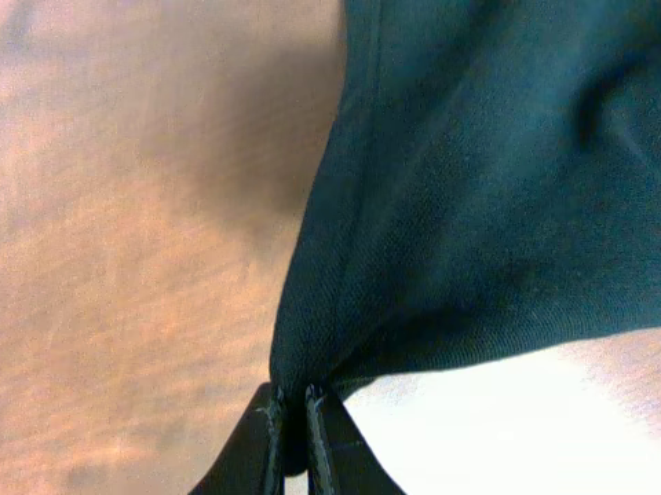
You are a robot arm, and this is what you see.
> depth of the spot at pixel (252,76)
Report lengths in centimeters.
24.1
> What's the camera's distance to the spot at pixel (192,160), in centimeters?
24.2
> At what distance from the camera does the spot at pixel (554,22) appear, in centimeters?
20.6
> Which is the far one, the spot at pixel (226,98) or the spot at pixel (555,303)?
spot at pixel (226,98)
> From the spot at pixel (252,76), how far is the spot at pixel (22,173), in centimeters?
15.0
